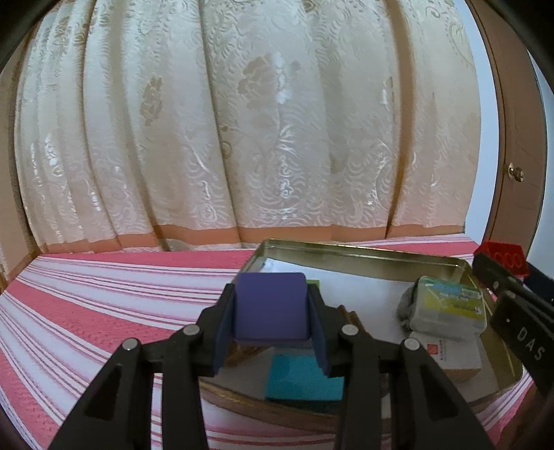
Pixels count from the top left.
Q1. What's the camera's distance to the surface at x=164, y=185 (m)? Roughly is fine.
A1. About 0.32 meters

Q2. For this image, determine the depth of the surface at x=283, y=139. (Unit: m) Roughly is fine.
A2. About 0.28 meters

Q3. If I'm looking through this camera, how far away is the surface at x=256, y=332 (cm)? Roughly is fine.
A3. About 10 centimeters

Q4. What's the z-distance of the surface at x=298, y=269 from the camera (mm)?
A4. About 275 millimeters

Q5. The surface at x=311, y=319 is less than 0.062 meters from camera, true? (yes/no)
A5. No

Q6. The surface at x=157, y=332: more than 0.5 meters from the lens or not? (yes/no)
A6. No

